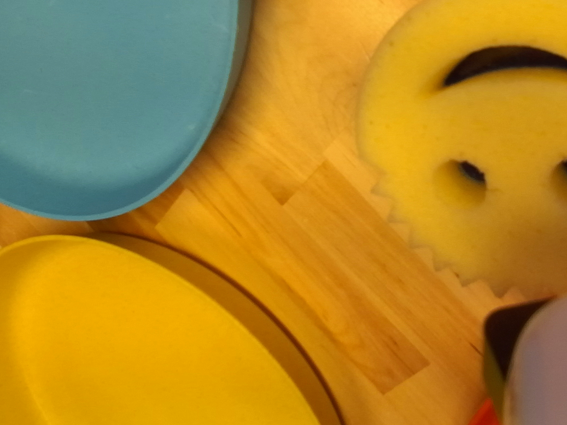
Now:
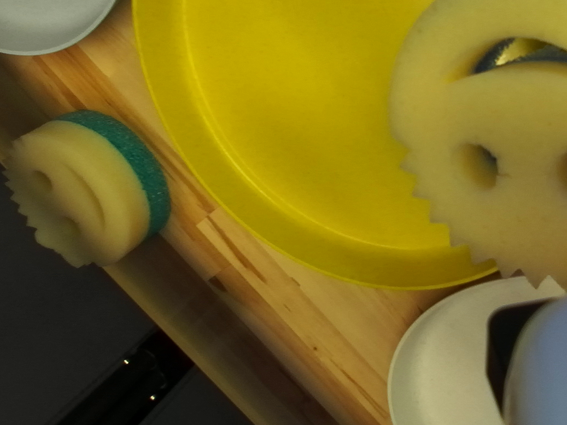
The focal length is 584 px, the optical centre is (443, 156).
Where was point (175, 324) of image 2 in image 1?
out of view
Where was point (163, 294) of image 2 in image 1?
out of view
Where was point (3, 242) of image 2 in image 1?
out of view
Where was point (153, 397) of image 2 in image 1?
out of view
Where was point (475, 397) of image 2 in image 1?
out of view
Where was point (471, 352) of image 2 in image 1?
out of view
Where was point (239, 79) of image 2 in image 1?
[75, 410]
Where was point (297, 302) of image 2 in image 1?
out of view
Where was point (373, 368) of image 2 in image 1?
out of view
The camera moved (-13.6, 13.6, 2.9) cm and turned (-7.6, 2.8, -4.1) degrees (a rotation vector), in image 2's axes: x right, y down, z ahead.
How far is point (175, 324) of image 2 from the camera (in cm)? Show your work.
Same point in image 1: out of view, so can't triangulate
Depth ~ 46.3 cm
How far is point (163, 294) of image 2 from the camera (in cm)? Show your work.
Same point in image 1: out of view, so can't triangulate
Depth ~ 45.1 cm
